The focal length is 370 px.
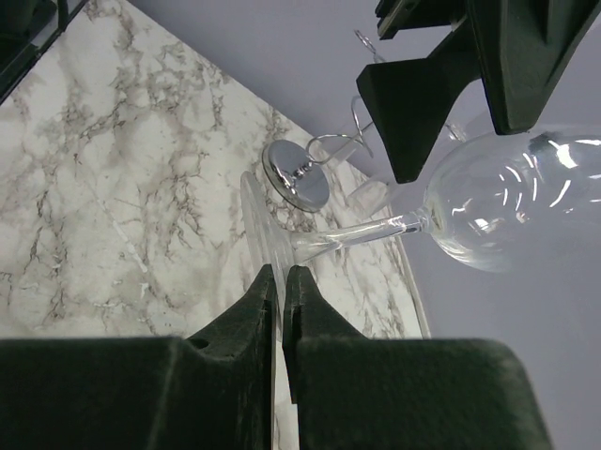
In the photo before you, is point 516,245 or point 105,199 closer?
point 516,245

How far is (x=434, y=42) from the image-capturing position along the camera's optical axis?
2.352 ft

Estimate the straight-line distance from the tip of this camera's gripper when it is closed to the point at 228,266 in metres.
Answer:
0.31

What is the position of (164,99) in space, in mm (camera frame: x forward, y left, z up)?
(529, 198, 183)

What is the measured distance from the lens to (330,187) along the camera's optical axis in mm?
749

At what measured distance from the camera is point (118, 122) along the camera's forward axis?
0.45 m

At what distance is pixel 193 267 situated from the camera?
1.354 ft

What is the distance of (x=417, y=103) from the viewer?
224 mm

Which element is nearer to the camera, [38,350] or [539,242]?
[38,350]

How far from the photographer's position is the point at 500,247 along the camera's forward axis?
0.527 ft

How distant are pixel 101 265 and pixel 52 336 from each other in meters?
0.07

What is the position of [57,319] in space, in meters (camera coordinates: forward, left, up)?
(0.294, 0.197, -0.074)

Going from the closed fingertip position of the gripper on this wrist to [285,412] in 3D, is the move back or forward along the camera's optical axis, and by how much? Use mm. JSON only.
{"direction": "back", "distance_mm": 92}

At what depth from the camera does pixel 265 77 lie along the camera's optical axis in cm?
74.8

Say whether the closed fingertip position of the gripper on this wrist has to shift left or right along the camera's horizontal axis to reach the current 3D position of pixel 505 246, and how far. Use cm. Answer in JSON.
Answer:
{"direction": "right", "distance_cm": 9.5}

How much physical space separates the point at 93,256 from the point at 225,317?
0.997 feet

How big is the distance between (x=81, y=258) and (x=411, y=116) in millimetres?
303

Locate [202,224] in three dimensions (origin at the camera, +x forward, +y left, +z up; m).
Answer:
(0.456, 0.123, 0.003)

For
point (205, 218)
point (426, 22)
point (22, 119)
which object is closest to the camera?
point (426, 22)

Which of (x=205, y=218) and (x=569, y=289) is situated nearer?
(x=205, y=218)

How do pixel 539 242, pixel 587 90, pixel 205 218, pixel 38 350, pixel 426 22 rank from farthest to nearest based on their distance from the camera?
pixel 587 90 > pixel 205 218 > pixel 426 22 > pixel 539 242 > pixel 38 350

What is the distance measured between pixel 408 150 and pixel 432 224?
0.213ft

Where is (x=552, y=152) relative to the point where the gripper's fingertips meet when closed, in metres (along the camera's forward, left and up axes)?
(0.009, -0.115, 0.050)

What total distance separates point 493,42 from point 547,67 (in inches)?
0.93

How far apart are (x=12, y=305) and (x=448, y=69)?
353 millimetres

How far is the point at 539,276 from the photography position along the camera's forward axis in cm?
62.5

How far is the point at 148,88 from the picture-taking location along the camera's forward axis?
51.6cm
